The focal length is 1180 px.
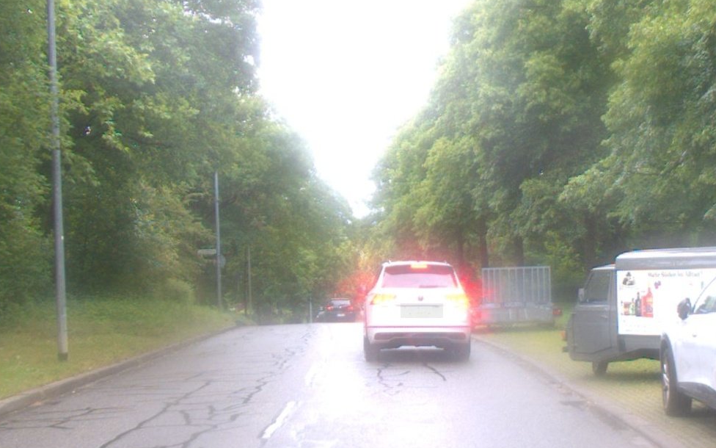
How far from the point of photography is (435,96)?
5176cm

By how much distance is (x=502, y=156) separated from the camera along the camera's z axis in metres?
41.9

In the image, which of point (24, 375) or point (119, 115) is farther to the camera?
point (119, 115)

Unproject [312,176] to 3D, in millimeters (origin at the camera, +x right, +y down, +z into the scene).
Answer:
(-2509, -2527, 67409)

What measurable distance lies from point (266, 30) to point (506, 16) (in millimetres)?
13569

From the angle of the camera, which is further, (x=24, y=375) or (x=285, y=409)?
(x=24, y=375)

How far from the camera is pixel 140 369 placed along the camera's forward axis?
71.5 feet

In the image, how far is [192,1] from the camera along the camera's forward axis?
113 feet

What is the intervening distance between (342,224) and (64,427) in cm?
6106

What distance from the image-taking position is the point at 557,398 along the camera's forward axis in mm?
13934

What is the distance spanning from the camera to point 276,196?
70.2 metres

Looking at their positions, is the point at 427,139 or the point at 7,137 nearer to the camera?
the point at 7,137

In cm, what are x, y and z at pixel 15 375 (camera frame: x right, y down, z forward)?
(-487, 208, 1749)

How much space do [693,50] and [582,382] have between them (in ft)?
21.7

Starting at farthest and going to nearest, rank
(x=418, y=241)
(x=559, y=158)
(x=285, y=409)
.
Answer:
1. (x=418, y=241)
2. (x=559, y=158)
3. (x=285, y=409)

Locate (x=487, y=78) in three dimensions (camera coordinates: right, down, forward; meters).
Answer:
(4.66, -4.97, 42.63)

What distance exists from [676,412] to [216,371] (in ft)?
31.2

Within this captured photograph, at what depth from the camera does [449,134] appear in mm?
52070

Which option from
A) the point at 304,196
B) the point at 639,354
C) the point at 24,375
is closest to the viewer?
the point at 639,354

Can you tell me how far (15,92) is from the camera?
75.2 feet

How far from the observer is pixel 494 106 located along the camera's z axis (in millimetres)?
41260

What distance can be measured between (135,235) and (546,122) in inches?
579

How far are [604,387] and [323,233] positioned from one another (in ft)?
197
